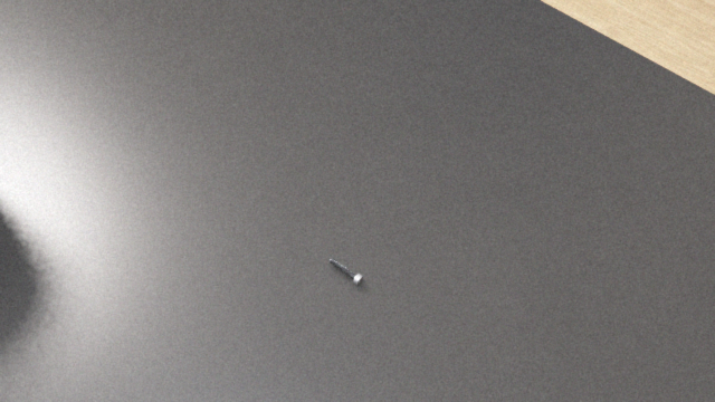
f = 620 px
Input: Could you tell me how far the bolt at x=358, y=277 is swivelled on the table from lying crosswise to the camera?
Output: 39°.
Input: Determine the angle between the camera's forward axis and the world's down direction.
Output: 39°.
